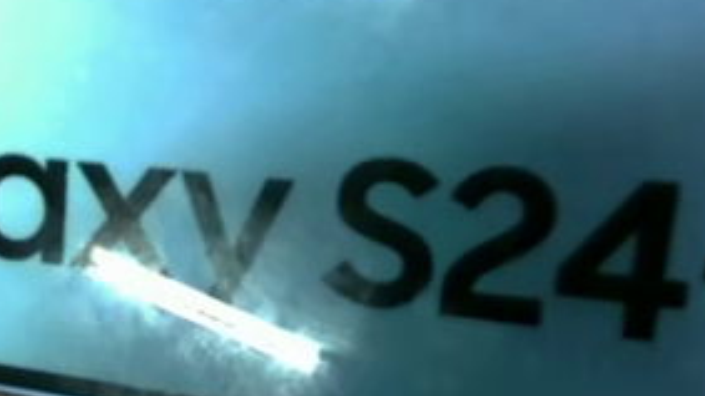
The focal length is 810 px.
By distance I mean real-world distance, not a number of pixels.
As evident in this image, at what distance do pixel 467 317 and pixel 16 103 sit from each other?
0.120 feet

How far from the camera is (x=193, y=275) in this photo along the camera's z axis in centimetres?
6.1

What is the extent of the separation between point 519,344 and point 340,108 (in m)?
0.02

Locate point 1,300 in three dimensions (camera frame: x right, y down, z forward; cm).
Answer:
(-2.6, 0.8, 5.7)

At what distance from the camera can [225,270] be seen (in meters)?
0.06

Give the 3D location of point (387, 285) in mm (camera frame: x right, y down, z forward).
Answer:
(2, 7, 62)

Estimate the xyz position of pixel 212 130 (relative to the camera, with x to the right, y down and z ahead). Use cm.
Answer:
(-1.0, -0.5, 6.0)

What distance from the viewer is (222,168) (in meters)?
0.06

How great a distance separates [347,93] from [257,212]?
0.43 inches

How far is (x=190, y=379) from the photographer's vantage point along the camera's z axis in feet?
0.20

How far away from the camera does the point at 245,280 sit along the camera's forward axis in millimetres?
62

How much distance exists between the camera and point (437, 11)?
0.06 m

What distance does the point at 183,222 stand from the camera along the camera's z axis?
0.198 ft

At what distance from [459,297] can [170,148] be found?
0.078ft

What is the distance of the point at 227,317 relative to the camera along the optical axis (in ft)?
0.20

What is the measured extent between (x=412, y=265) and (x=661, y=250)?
0.056 ft

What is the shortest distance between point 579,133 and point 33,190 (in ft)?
0.13

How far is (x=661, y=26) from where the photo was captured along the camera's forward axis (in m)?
0.06
